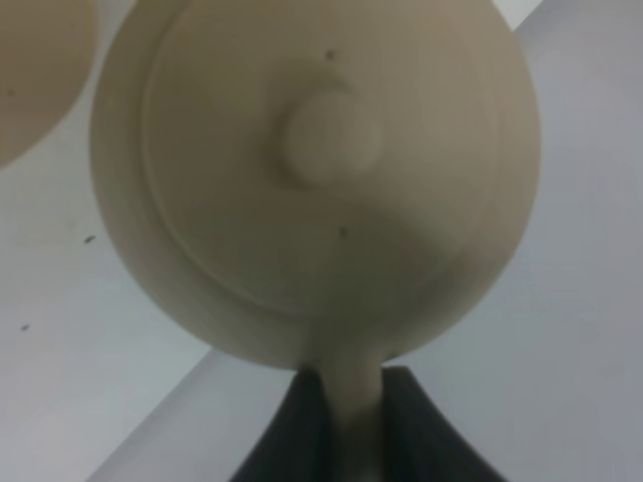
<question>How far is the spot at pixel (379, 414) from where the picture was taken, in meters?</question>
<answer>0.109 meters</answer>
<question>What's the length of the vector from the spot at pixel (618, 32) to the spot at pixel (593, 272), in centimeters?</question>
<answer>19.1 centimeters</answer>
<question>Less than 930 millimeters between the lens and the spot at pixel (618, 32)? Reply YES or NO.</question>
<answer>YES</answer>
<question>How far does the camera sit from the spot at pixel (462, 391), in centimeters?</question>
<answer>52.8 centimeters</answer>
